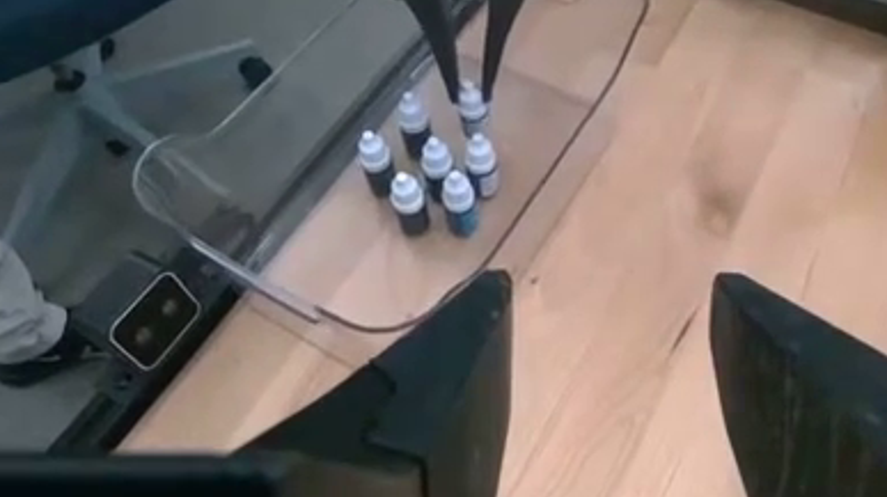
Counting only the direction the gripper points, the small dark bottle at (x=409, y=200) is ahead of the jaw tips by 0.299 m.
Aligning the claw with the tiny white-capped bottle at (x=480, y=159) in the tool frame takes 0.047 m left and 0.077 m down.
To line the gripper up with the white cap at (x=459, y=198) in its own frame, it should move 0.058 m left and 0.093 m down.
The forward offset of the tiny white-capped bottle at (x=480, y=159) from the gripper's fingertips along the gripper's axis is 0.320 m.
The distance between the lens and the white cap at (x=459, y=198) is 0.422 m.
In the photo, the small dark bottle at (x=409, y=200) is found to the left of the gripper.
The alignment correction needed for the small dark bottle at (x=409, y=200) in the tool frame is 0.086 m left and 0.095 m down.
